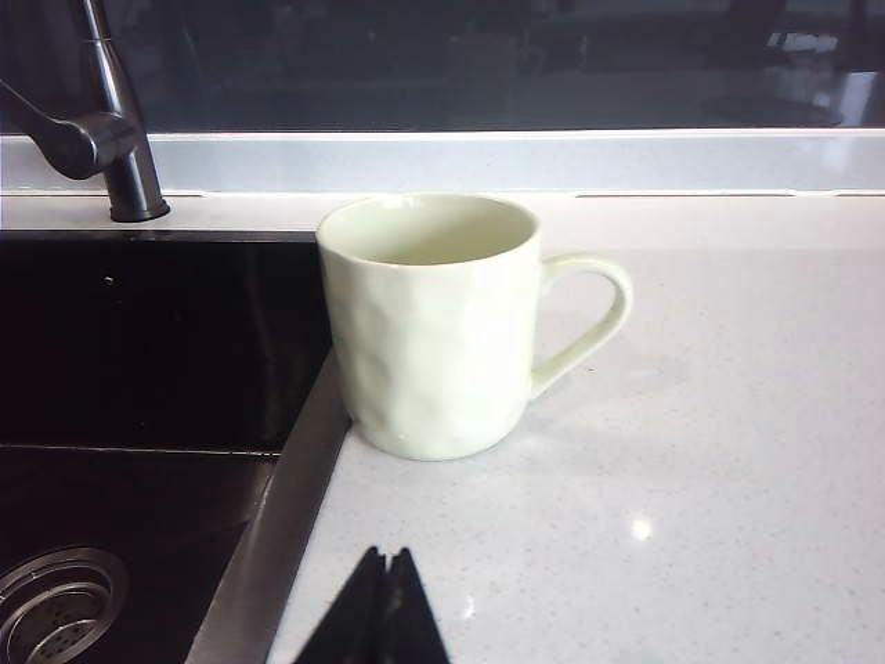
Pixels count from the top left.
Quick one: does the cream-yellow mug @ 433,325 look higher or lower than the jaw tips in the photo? Higher
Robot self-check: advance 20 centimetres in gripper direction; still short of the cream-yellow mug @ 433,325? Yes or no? No
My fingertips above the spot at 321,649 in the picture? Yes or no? Yes
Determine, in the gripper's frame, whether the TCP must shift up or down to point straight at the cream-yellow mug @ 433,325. Down
